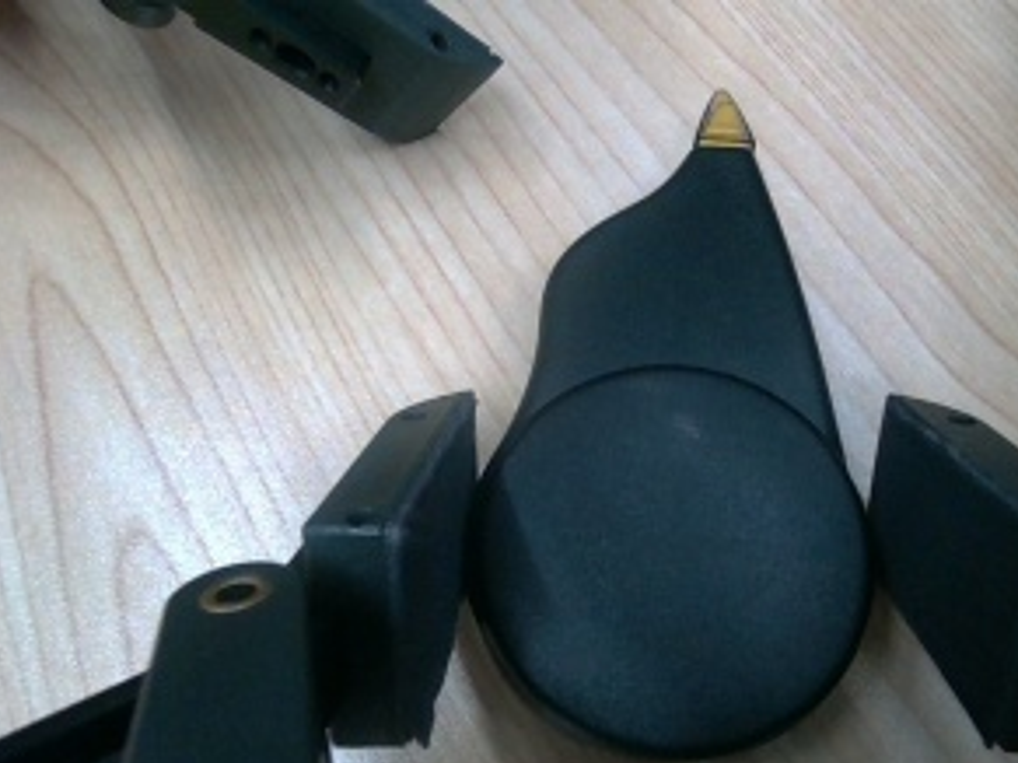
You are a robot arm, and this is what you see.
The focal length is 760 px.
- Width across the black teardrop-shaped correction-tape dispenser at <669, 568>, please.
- Around 1.6in, I'd say.
